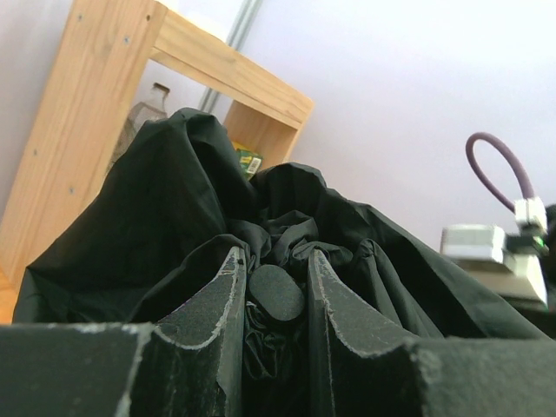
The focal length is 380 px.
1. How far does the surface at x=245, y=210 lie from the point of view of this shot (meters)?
0.176 metres
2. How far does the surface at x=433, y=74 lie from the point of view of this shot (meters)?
0.772 metres
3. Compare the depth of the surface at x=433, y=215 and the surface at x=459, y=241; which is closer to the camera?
the surface at x=459, y=241
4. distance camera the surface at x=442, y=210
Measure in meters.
0.774 metres
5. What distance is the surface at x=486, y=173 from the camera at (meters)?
0.738 metres
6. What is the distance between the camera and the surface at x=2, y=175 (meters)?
0.645 metres
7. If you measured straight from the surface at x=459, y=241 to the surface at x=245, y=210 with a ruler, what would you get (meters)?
0.170 metres
